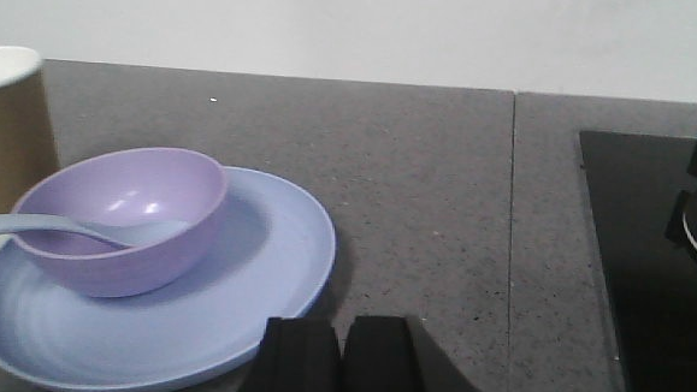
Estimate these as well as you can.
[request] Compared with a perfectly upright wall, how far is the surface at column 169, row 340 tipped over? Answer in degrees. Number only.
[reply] 89
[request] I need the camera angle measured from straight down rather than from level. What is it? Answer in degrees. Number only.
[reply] 58
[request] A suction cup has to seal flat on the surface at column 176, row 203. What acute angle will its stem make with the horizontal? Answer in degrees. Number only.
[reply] 37
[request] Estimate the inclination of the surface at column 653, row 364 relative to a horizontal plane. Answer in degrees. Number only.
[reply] 1
